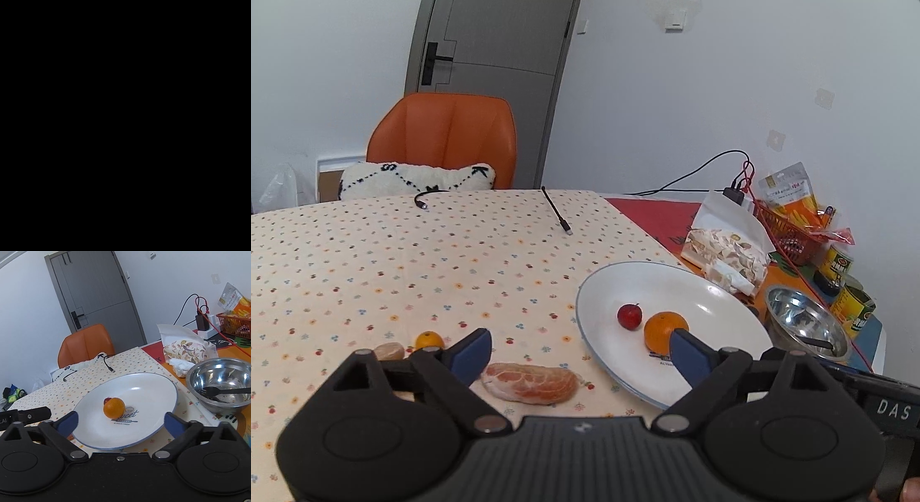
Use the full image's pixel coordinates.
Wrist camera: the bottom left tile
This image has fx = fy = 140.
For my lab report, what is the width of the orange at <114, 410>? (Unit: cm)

Looks like 4.0 cm.

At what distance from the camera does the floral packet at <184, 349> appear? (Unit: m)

I'd say 0.335 m.

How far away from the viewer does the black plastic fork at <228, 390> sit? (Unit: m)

0.205 m, roughly.

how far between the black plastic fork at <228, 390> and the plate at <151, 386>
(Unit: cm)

roughly 15.9 cm

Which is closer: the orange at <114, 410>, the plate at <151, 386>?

Closer: the orange

